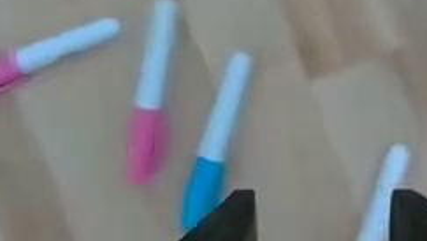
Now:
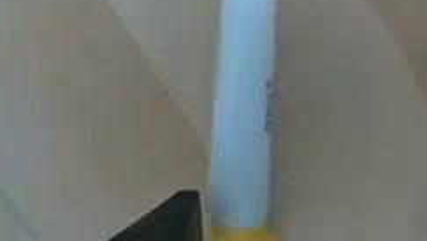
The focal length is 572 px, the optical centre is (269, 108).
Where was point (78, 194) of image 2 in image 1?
[300, 222]
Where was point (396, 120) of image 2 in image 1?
out of view
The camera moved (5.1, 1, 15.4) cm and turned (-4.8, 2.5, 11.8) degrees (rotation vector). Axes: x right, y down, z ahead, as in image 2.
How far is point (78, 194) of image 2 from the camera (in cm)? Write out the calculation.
Same point in image 1: (300, 222)
Lens distortion: small
With the camera's turn undone = (300, 222) rotated by (4.8, -2.5, -11.8) degrees = (292, 167)
Shift in x = 292 - 78 = 214 px
Pixels from centre = 292 - 269 = 23 px
Depth = (focal length * move right - pixels from centre * move ahead) / shift = (572 * 5.1 - 23 * 15.4) / 214 = (2917.2 - 354.2) / 214 = 2563 / 214 = 12.0 cm
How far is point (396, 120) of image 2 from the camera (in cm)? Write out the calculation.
Same point in image 1: out of view, so can't triangulate
Depth by eye ~ 11.3 cm
